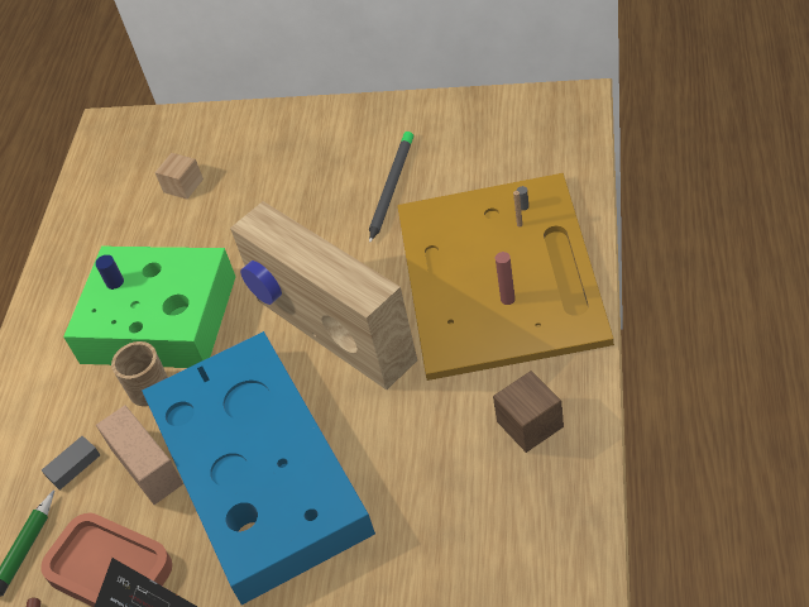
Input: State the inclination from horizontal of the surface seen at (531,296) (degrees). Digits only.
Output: 0
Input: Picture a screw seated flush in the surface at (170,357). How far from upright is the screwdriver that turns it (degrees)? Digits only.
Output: 90
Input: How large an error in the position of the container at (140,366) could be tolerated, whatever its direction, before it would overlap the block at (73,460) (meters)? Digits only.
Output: 0.05
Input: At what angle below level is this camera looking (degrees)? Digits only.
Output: 49
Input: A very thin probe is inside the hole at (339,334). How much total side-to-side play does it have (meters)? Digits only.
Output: 0.04
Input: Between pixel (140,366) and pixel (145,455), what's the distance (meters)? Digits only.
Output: 0.12
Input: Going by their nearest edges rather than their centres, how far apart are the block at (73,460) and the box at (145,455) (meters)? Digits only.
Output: 0.01
